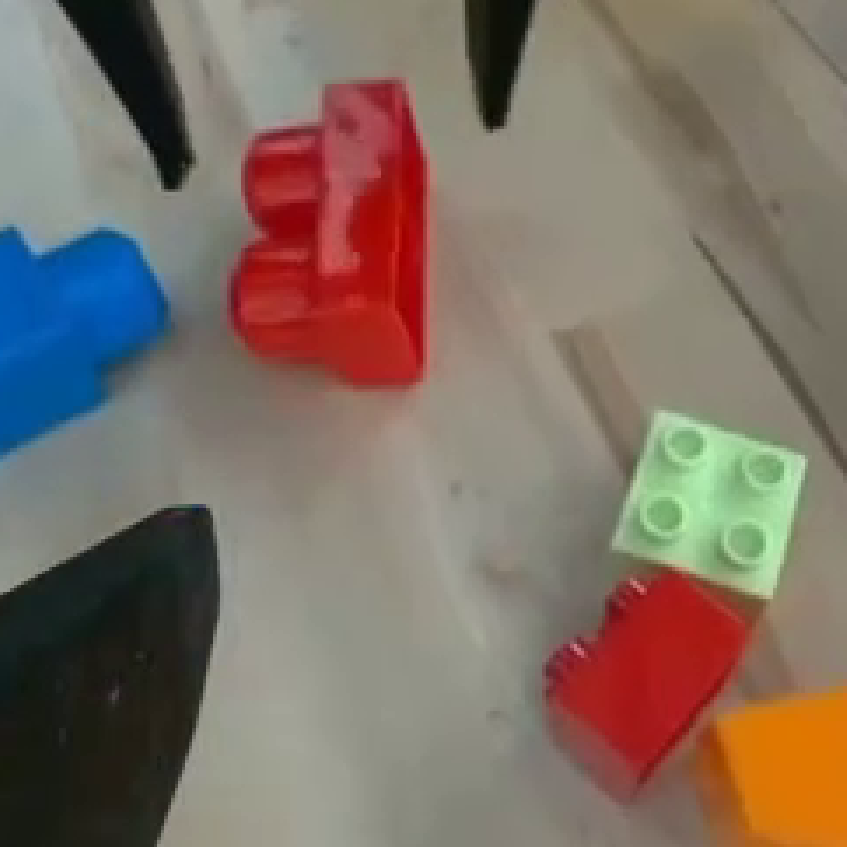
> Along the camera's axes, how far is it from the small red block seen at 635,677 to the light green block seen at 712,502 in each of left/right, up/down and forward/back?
right by 18 mm; up by 26 mm; forward by 28 mm
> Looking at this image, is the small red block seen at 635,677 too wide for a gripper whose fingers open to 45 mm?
no
